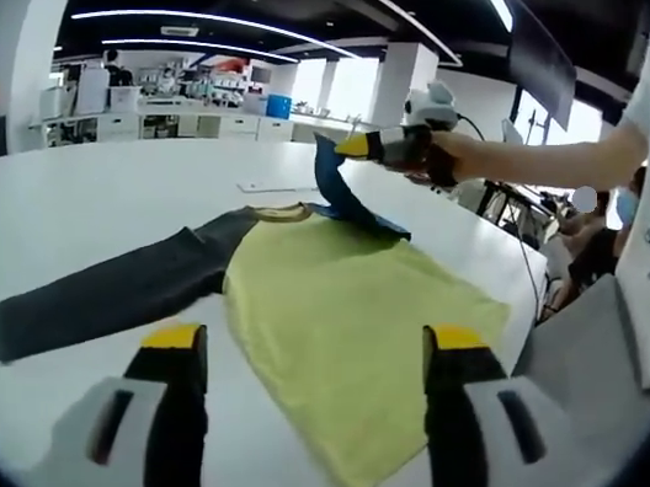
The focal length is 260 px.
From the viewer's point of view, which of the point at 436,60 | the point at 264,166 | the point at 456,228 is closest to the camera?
the point at 456,228

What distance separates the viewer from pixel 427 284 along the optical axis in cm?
37.7

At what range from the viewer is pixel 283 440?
15.2cm

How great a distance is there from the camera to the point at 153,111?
180.5 cm

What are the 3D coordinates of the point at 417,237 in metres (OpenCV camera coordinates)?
(0.197, -0.009, 0.525)

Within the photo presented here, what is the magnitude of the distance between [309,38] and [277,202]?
610.2 cm

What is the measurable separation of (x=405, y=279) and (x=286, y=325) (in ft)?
0.660

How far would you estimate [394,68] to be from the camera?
3.859 m

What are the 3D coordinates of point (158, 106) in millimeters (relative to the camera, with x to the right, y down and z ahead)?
(-1899, -1523, 2189)

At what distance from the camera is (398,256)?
430 millimetres

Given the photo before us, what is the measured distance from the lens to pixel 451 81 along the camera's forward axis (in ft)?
13.755

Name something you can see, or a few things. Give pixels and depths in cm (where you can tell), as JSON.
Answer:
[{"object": "flat white strip", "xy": [277, 187], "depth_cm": 59.6}, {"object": "blue sleeve", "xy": [341, 192]}, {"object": "white table", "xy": [56, 214]}]

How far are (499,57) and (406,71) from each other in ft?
6.016

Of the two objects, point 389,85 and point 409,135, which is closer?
point 409,135

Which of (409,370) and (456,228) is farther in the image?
(456,228)

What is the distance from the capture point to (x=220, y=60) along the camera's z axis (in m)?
5.118

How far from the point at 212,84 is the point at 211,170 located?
603.0 cm

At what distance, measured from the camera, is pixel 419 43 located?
333.9cm
